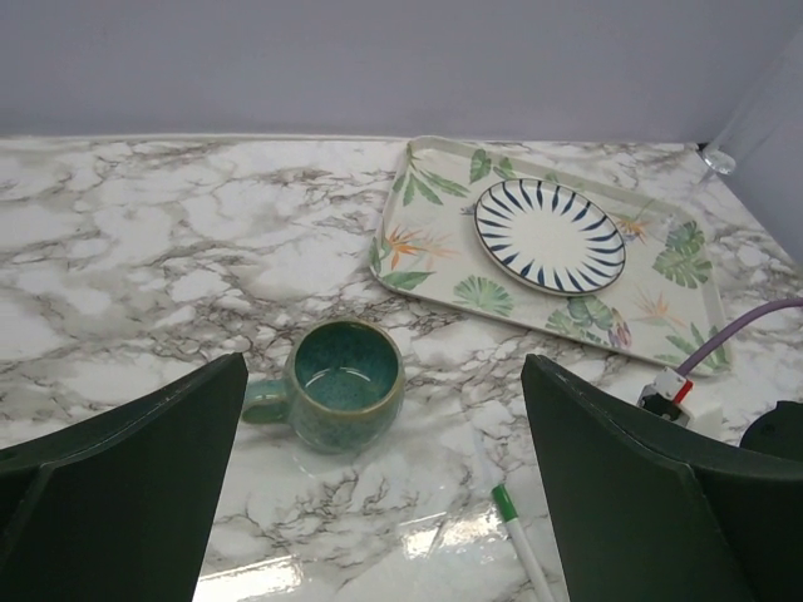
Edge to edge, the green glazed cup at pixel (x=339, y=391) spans 99mm.
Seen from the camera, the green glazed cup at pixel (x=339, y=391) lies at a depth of 464mm.
